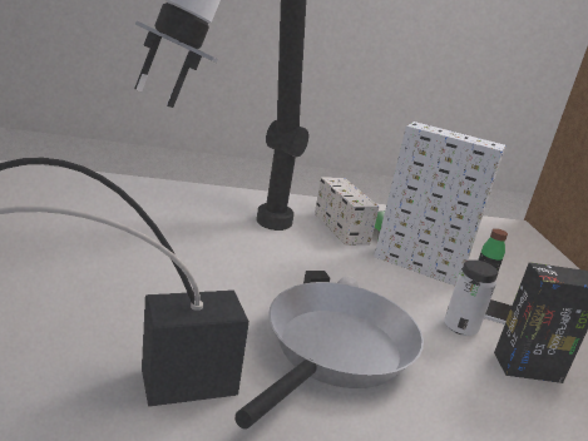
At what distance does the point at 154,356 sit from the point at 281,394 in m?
0.158

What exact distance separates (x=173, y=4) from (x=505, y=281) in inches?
33.38

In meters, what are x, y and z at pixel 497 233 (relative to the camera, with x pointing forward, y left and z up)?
(1.069, -0.391, -0.026)

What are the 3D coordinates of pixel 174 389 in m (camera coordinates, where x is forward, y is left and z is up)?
(0.686, 0.149, -0.211)

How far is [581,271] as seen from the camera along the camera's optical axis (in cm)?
84.6

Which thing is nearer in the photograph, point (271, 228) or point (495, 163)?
point (495, 163)

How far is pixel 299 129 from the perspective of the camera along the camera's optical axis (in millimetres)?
1140

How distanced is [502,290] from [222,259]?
1.869ft

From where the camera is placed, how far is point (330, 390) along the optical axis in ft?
2.521

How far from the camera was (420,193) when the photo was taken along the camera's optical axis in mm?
1087

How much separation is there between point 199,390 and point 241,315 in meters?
0.114

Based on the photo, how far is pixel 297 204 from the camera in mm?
1377

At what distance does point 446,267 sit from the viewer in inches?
43.63

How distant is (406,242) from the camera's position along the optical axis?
1131 mm

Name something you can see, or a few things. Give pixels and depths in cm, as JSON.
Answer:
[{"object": "jar", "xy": [470, 297], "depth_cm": 91.6}, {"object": "box", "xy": [346, 211], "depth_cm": 119.6}]

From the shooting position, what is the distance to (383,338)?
0.896 m

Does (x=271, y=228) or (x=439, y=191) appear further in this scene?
(x=271, y=228)
